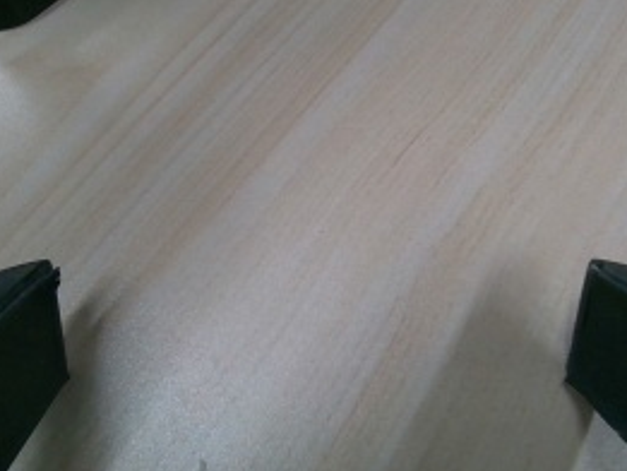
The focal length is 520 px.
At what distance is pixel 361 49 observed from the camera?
0.447 feet

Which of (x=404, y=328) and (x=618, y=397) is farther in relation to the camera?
(x=404, y=328)

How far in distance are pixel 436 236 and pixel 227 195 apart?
0.149ft

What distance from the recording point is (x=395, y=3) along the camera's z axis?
5.71 inches

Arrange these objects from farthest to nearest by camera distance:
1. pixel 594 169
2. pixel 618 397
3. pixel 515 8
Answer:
pixel 515 8 > pixel 594 169 > pixel 618 397

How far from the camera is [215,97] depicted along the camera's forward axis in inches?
4.94

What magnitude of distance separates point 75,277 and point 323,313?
0.166ft

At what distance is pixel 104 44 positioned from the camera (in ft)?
0.43

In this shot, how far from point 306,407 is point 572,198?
75mm

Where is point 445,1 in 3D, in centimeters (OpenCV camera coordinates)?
(3.6, -6.4, 14.7)

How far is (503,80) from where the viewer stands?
0.443ft

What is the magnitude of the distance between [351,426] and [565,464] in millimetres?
38

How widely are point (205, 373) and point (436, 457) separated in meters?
0.04

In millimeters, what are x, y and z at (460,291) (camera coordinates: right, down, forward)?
(29, 11, 108)

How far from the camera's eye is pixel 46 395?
3.13 inches

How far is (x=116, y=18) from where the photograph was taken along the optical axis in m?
0.14

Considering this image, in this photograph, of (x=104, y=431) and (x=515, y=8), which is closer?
(x=104, y=431)

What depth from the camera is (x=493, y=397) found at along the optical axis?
0.10m

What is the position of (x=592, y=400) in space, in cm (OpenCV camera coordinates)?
(4.8, 2.9, 9.5)

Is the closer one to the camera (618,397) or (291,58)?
(618,397)

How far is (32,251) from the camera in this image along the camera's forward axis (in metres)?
0.10

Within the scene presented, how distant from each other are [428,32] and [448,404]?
0.10 metres

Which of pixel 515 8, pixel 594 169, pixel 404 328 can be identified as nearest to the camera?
pixel 404 328
